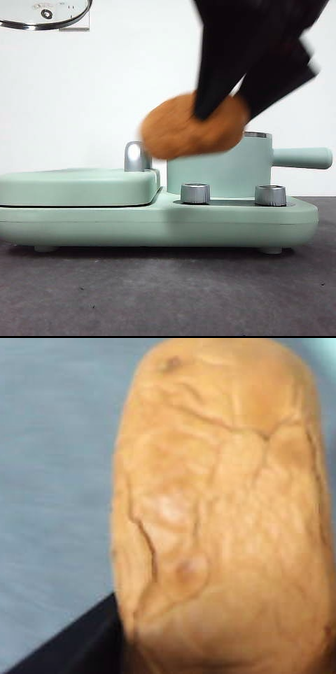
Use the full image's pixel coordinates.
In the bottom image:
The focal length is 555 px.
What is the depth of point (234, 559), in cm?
9.6
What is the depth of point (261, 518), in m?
0.099
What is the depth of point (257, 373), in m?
0.109
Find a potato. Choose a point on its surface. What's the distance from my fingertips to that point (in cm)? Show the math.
Where the fingertips would meet: at (236, 605), depth ≈ 12.3 cm
Potato: at (225, 536), depth ≈ 9.7 cm
Ahead = object depth - fingertip depth = 9.7 - 12.3 = -2.6 cm
Right of the fingertips ≈ -0.2 cm
Down from the fingertips ≈ -1.8 cm
Total distance = √(ahead² + right² + down²) = √((-2.6)² + (-0.2)² + (-1.8)²) = 3.2 cm
